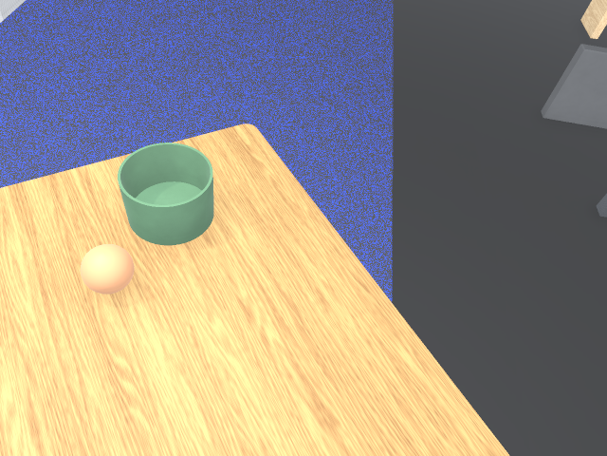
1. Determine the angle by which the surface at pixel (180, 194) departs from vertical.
around 90°
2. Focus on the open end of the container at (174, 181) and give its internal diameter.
around 107 mm
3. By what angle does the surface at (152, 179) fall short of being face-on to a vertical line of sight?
around 89°
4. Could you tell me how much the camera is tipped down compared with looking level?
around 49°
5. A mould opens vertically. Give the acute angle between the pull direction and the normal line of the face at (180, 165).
around 90°
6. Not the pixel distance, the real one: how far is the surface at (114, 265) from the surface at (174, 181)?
around 187 mm
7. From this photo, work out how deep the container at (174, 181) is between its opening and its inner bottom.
around 67 mm
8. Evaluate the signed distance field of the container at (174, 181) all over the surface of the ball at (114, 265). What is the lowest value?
around 42 mm
